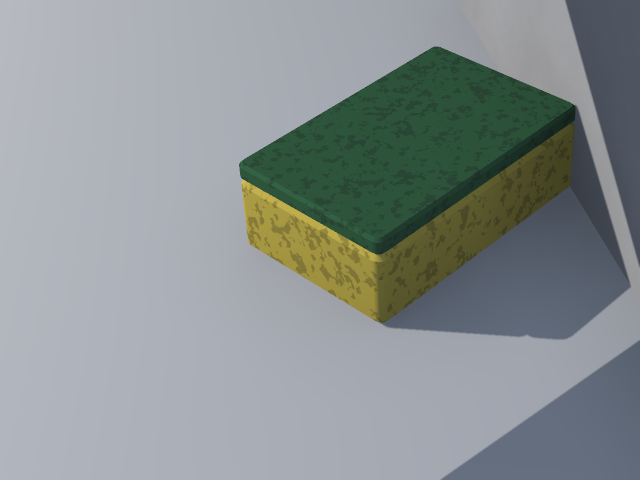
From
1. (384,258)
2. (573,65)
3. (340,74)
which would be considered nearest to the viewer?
(384,258)

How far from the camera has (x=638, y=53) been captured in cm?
35.7

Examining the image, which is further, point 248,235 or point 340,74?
point 340,74

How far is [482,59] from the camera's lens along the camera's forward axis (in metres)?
0.501

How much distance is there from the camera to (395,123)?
0.411 m

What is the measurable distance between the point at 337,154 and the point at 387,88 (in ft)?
0.131

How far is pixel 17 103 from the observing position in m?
0.496

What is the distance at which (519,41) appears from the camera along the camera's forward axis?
463 mm

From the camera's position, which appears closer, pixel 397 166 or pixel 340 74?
pixel 397 166

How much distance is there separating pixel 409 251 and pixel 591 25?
0.087 metres

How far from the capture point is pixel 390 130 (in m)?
0.408

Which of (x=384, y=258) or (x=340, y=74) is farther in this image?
(x=340, y=74)

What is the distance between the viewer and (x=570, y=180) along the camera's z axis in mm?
433

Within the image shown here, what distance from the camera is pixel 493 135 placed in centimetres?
40.3

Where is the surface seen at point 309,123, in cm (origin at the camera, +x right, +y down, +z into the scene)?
(-0.3, -3.7, 41.4)

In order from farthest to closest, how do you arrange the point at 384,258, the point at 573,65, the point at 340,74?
the point at 340,74 > the point at 573,65 > the point at 384,258

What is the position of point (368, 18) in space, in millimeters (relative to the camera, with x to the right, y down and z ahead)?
(20, -90, 532)

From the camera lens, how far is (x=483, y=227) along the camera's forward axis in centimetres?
40.3

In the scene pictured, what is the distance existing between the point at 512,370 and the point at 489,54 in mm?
173

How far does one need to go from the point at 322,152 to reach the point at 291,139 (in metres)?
0.012

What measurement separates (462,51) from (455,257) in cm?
13.5

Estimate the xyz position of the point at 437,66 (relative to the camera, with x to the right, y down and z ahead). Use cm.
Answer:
(3.9, -5.8, 43.7)
